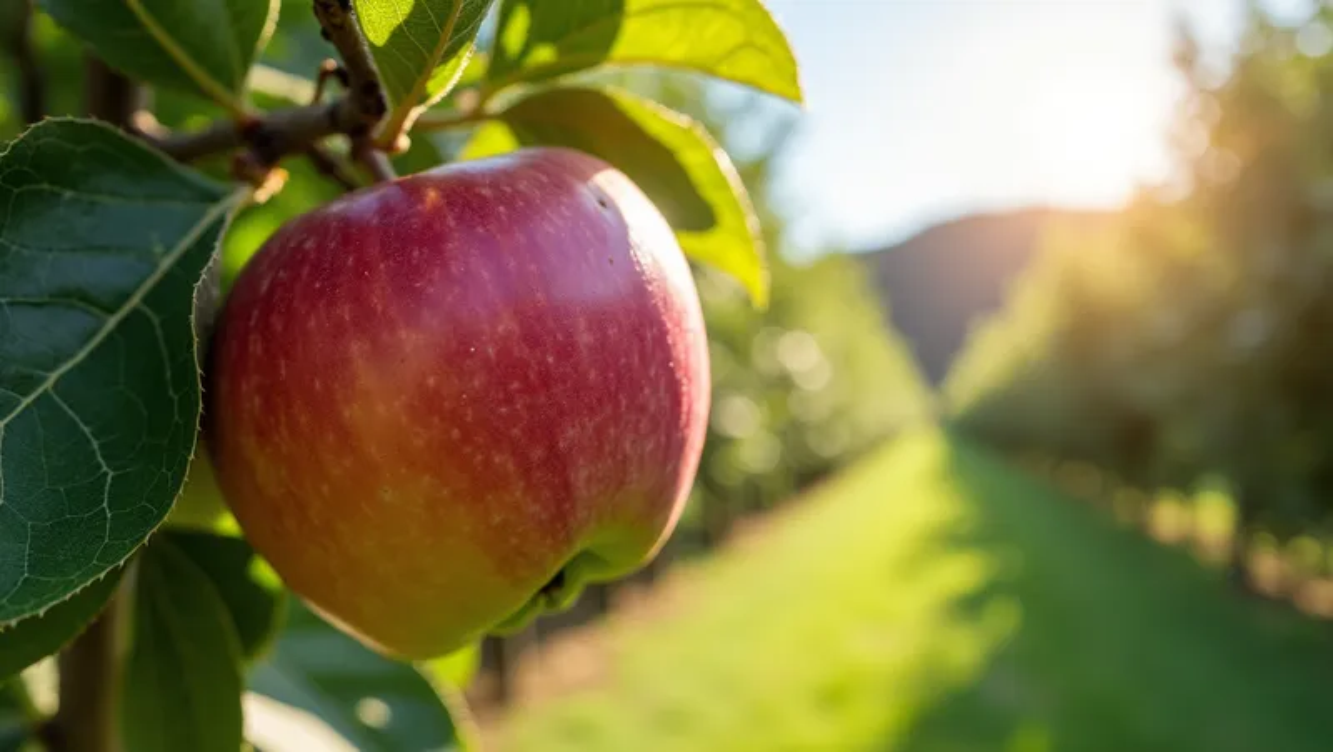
Estimate the apple at 462,394's real width, not how big it looks in the image.
Best guess: 82 mm.
what is distance of the apple at 462,394 to the camera
About 239 mm.
what is distance of the green leaf at 650,167 to the camera
That's 250 mm.
